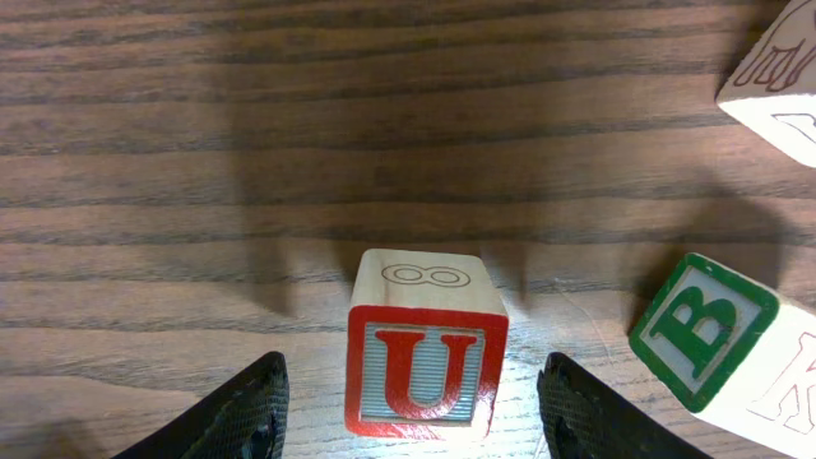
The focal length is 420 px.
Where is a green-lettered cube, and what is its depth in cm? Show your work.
Pixel: (723, 337)
Endpoints: (710, 421), (774, 290)
Apparent span = sqrt((774 - 710)**2 + (421 - 290)**2) = 146 px
Real span ~ 2.9 cm
Distance = focal length * real span / apparent span = 420 * 2.9 / 146 = 8.3 cm
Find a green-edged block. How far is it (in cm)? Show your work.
Pixel: (695, 337)
Endpoints: (661, 381), (738, 274)
Apparent span = sqrt((738 - 661)**2 + (381 - 274)**2) = 132 px
Real span ~ 2.9 cm
Distance = focal length * real span / apparent span = 420 * 2.9 / 132 = 9.2 cm
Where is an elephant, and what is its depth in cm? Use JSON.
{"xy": [786, 55], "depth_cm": 8.1}
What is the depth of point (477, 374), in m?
0.078
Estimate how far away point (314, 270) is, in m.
0.105
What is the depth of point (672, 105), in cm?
9.4
